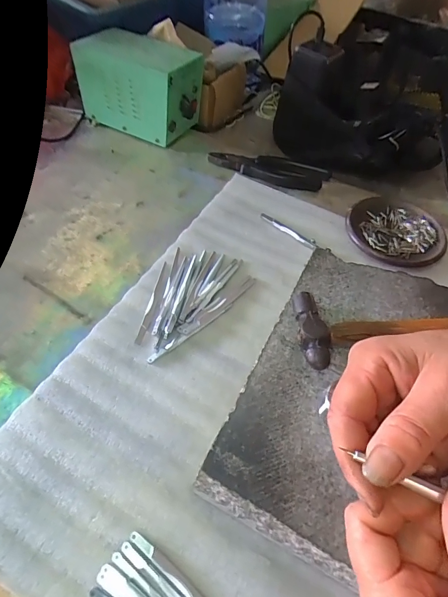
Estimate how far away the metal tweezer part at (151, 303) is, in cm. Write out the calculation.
Edge pixels: (167, 267), (138, 345)
Actual span across the line of sight ≈ 8.6 cm
Span in pixels = √((167 − 138)² + (345 − 267)²) = 83 px
Focal length ≈ 360 px
Distance = focal length × actual span ÷ span in pixels = 360 × 8.6 ÷ 83 = 37.3 cm
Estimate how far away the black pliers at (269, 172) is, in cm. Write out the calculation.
Edge pixels: (208, 154), (322, 183)
Actual span across the line of sight ≈ 16.2 cm
Span in pixels = √((322 − 208)² + (183 − 154)²) = 118 px
Distance = focal length × actual span ÷ span in pixels = 360 × 16.2 ÷ 118 = 49.4 cm
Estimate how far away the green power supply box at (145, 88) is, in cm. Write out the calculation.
Edge pixels: (73, 66), (204, 66)
Actual span across the line of sight ≈ 19.1 cm
Span in pixels = 204 − 73 = 131 px
Distance = focal length × actual span ÷ span in pixels = 360 × 19.1 ÷ 131 = 52.5 cm
